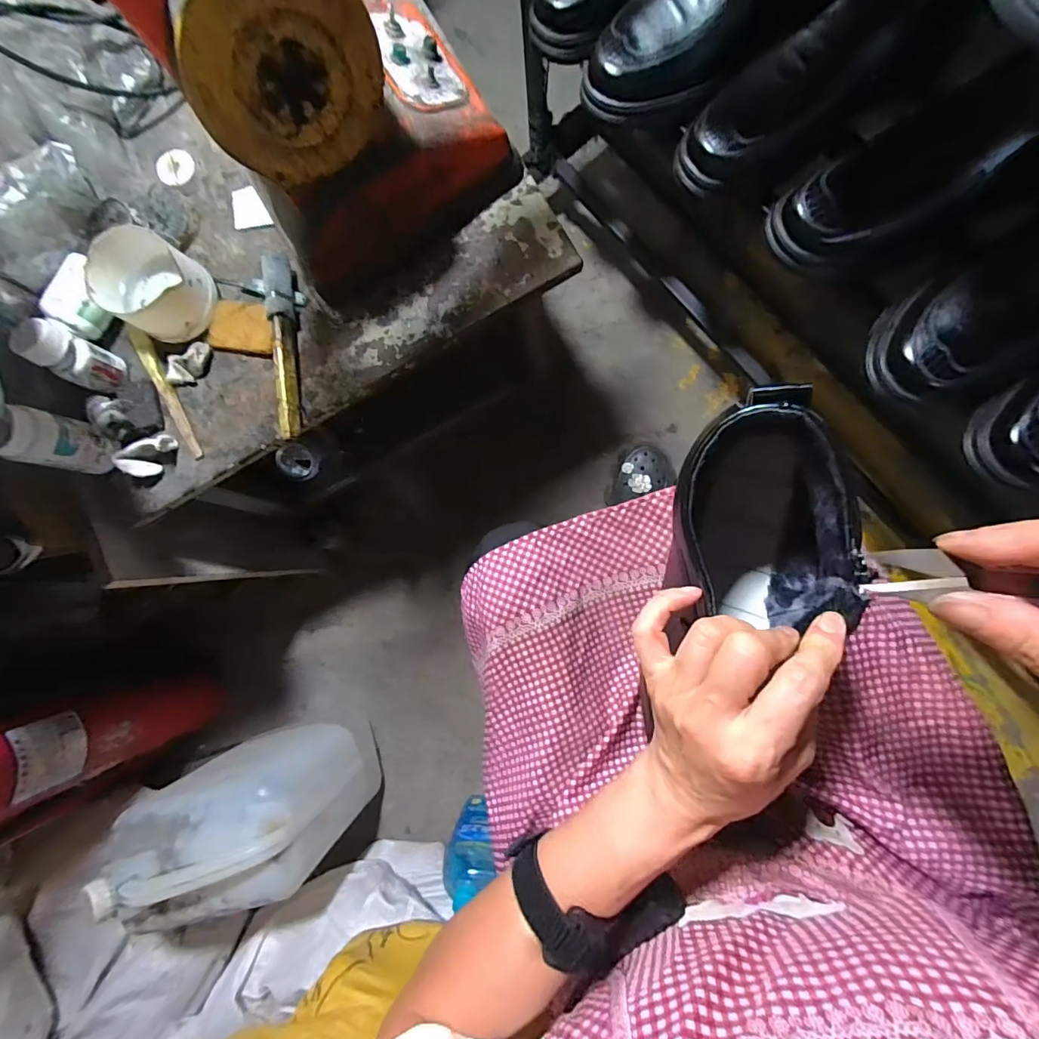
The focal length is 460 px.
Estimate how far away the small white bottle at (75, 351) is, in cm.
45.4
